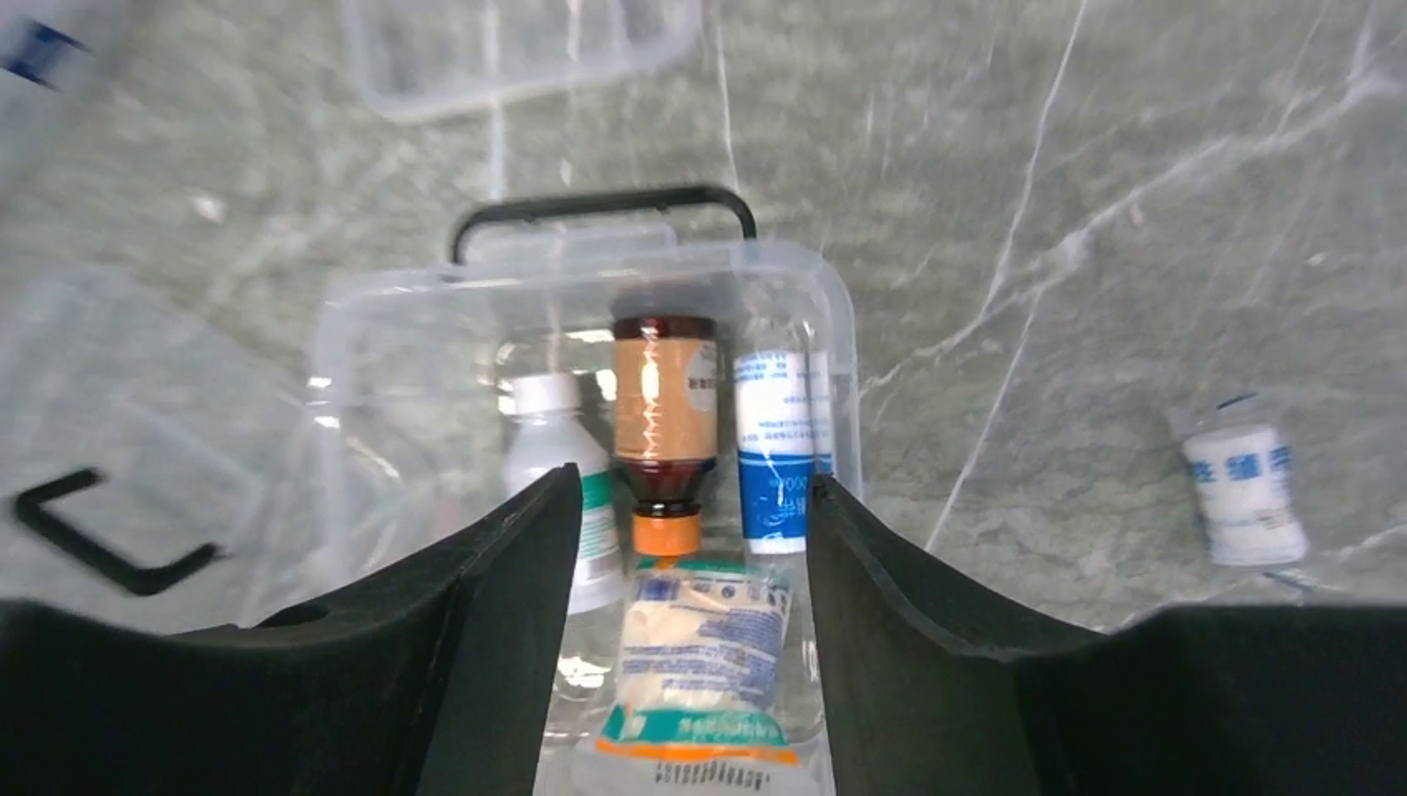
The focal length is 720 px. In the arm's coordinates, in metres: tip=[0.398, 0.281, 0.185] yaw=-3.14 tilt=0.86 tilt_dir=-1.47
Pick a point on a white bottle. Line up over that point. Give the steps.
White bottle: at (555, 443)
Where the gripper would land: (744, 436)
Gap right in the image ≈ -0.078 m
Gap up in the image ≈ -0.003 m
Image right, in the arm's axes = (cos(yaw), sin(yaw)) = (cos(-3.14), sin(-3.14)) = (-1.000, -0.002)
Image up, in the arm's axes = (-sin(yaw), cos(yaw)) = (0.002, -1.000)
Move = gap right * image right + gap up * image up = -0.078 * (-1.000, -0.002) + (-0.003) * (0.002, -1.000) = (0.078, 0.003) m
New position = tip + move = (0.398, 0.281) + (0.078, 0.003) = (0.476, 0.284) m
Length of the move = sqrt(0.078^2 + 0.003^2) = 0.078 m
Already lined up (within 0.02 m)? 0.078 >= 0.02, so no
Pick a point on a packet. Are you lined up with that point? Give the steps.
Packet: at (691, 738)
Where the gripper would land: (744, 436)
Gap right in the image ≈ -0.018 m
Gap up in the image ≈ -0.115 m
Image right, in the arm's axes = (cos(yaw), sin(yaw)) = (cos(-3.14), sin(-3.14)) = (-1.000, -0.002)
Image up, in the arm's axes = (-sin(yaw), cos(yaw)) = (0.002, -1.000)
Move = gap right * image right + gap up * image up = -0.018 * (-1.000, -0.002) + (-0.115) * (0.002, -1.000) = (0.018, 0.115) m
New position = tip + move = (0.398, 0.281) + (0.018, 0.115) = (0.416, 0.396) m
Length of the move = sqrt(0.018^2 + 0.115^2) = 0.116 m
Lined up (within 0.02 m)? 0.116 >= 0.02, so no
